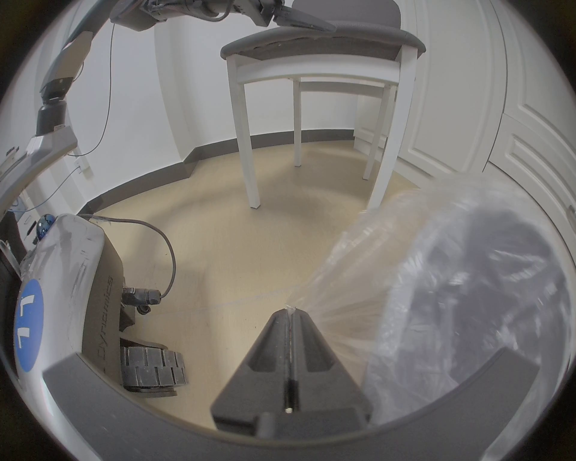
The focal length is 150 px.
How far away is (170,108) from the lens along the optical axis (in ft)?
1.703

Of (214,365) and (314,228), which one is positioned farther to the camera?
(314,228)

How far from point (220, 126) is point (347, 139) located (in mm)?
975

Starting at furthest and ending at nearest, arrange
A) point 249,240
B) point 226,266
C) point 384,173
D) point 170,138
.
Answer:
point 170,138, point 249,240, point 226,266, point 384,173

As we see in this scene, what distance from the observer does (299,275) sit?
1.063 feet

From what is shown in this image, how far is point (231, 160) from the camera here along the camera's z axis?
85.6 cm

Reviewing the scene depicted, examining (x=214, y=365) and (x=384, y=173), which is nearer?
(x=214, y=365)

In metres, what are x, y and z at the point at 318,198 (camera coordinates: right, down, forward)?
(0.105, -0.114, 0.527)

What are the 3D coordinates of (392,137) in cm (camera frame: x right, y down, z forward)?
(18.4, -16.3, 21.5)

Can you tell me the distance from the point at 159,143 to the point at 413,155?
1.224 m

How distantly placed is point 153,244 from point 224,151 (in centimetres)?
79.8

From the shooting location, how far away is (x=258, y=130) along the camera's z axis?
0.934 meters

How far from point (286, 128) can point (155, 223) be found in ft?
3.248

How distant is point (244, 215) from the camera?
1.539ft

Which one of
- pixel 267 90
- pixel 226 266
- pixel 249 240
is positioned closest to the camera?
pixel 226 266

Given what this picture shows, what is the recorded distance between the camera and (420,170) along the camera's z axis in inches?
21.86

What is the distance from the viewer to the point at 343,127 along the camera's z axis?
3.453ft

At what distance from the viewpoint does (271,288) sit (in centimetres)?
30.3

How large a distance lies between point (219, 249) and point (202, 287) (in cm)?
10.6

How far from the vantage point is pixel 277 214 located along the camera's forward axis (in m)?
0.468

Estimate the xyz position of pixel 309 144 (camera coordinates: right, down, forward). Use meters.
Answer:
(0.157, -0.630, 1.033)

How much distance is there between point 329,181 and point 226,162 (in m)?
0.610

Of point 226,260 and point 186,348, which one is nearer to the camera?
point 186,348
